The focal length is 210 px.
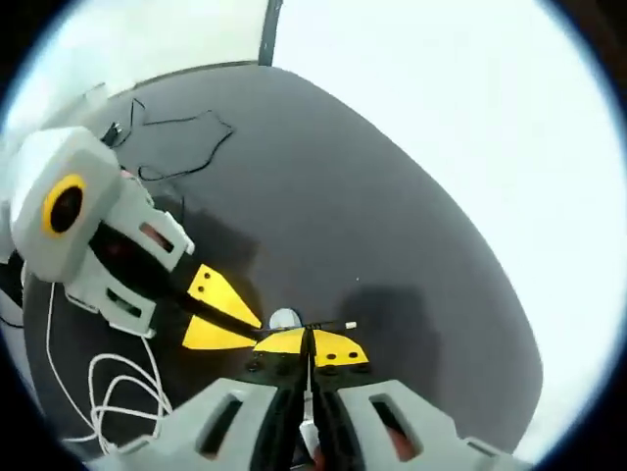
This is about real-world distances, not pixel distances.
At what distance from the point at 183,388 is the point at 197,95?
0.475 metres

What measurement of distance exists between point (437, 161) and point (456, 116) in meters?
0.081

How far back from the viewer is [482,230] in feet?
0.754

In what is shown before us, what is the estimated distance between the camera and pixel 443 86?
19.6 centimetres

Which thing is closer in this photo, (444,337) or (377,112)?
(444,337)

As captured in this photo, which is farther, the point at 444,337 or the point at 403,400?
the point at 444,337

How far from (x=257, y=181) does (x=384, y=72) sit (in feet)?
1.003

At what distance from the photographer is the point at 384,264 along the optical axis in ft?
0.563

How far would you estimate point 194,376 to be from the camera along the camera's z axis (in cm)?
9.4

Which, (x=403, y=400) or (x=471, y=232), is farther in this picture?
(x=471, y=232)

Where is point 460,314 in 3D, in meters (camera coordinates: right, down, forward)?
(0.147, 0.079, 0.155)

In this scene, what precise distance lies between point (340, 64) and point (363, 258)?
42.4cm

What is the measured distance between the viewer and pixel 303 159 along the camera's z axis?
229 millimetres

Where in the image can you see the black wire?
[328, 325]

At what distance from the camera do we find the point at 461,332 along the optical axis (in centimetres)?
14.4

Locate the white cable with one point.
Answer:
(113, 383)

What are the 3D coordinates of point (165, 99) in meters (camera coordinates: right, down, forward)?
(-0.326, -0.299, 0.288)

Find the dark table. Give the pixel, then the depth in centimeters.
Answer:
(392, 216), 20.7 centimeters

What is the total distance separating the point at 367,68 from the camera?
0.286 meters

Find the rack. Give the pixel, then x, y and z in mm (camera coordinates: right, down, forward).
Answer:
(285, 317), at (-18, 53, 126)

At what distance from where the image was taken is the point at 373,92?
0.305 meters
